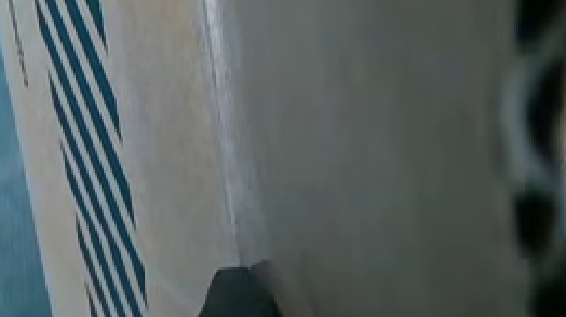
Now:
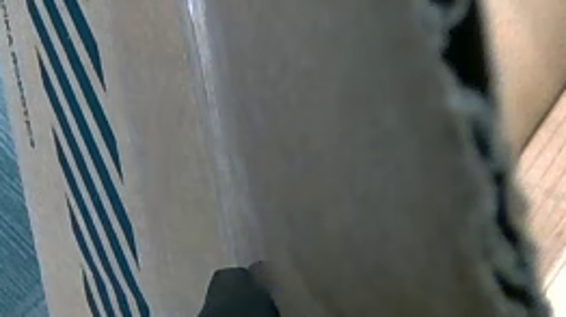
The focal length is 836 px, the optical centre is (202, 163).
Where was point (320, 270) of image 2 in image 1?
on the gripper
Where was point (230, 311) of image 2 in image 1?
on the gripper
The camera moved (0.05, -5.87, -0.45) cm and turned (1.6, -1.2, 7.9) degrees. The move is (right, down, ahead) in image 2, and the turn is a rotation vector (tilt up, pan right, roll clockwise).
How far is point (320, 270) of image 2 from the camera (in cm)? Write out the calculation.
Same point in image 1: it moves with the camera, so can't triangulate
Estimated depth ~ 8.1 cm
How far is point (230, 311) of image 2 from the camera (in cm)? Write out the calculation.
Same point in image 1: it moves with the camera, so can't triangulate
Estimated depth ~ 8.6 cm
